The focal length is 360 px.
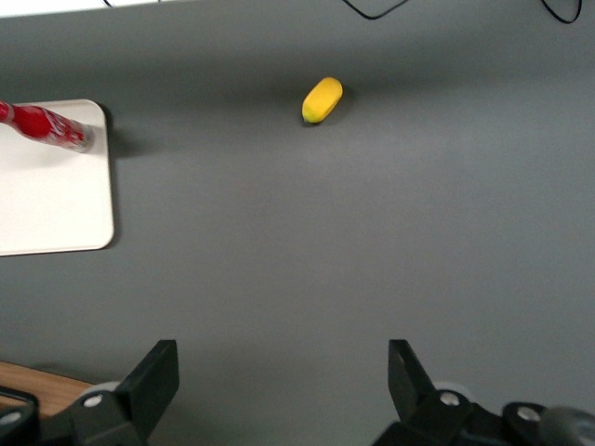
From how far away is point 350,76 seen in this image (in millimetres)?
638

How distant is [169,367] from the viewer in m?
0.14

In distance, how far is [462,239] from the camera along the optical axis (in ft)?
2.10

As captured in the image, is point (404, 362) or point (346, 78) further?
point (346, 78)

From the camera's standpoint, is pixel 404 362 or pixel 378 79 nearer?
pixel 404 362

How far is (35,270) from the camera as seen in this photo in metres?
0.65

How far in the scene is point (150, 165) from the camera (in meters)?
0.64

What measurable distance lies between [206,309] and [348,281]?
10.25 inches

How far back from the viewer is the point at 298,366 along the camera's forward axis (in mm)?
648

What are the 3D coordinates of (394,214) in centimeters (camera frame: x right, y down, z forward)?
(16.5, -1.6, 64.2)

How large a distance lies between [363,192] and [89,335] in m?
0.56

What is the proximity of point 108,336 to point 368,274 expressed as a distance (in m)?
0.49

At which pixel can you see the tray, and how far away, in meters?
(47, 199), 0.645 meters

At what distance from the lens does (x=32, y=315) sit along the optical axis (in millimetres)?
649

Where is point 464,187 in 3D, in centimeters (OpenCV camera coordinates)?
(29.1, -6.5, 64.0)

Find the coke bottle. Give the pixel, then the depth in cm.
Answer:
(47,126), 53.2 cm

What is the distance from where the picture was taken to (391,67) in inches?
25.08

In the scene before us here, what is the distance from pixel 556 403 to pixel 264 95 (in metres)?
0.77
